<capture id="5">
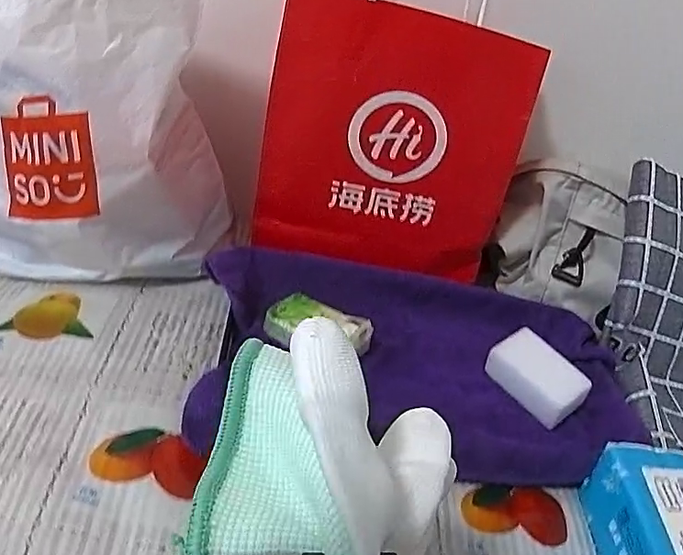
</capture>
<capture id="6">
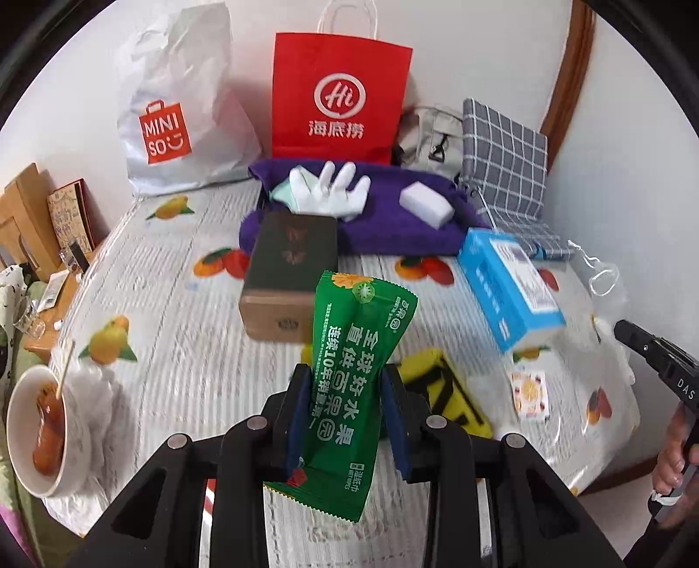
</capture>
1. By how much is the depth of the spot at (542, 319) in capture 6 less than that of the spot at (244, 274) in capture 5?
23.6 centimetres
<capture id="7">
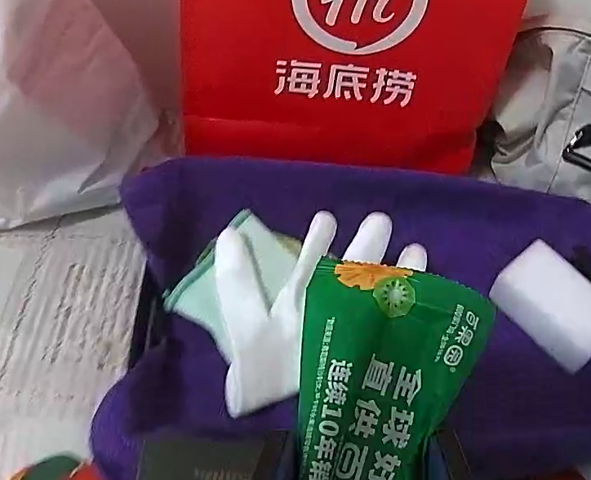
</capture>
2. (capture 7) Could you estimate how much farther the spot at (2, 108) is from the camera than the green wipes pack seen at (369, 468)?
13.5 centimetres
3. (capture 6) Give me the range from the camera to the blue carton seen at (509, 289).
25.7 centimetres
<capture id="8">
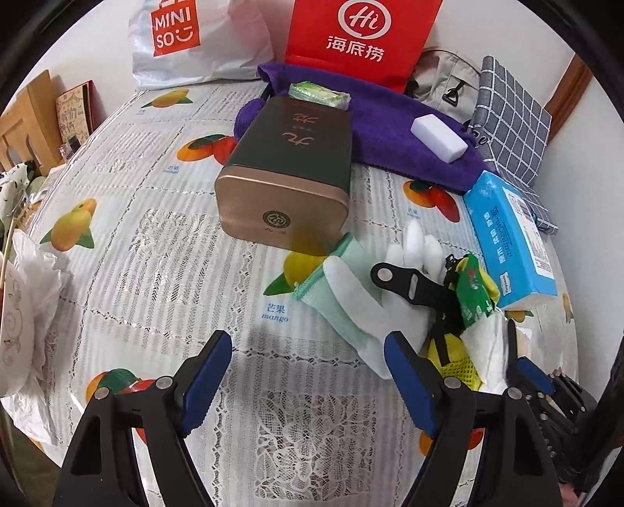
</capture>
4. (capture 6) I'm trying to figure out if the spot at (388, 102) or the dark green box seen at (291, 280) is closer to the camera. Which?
the dark green box seen at (291, 280)
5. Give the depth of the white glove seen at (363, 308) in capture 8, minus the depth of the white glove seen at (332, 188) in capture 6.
-19.2 centimetres
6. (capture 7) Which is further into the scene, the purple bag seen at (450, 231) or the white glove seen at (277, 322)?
the purple bag
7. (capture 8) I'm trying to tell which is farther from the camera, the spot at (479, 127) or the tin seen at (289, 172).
the spot at (479, 127)
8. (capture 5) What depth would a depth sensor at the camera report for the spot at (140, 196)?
42.3 centimetres
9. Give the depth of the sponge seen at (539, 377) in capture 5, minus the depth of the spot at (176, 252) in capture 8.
27.8 centimetres
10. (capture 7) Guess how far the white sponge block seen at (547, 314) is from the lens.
28.2 centimetres
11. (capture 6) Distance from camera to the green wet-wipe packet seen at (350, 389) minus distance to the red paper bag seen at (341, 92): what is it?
-23.1 centimetres
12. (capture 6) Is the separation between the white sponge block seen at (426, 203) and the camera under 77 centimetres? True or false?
true
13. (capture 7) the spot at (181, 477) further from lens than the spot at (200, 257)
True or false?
false
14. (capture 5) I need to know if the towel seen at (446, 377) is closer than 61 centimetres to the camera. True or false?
true
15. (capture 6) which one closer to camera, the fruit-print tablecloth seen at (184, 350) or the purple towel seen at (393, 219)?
the fruit-print tablecloth
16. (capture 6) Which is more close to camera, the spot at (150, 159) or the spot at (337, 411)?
the spot at (337, 411)
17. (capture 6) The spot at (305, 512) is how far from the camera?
15.6 centimetres
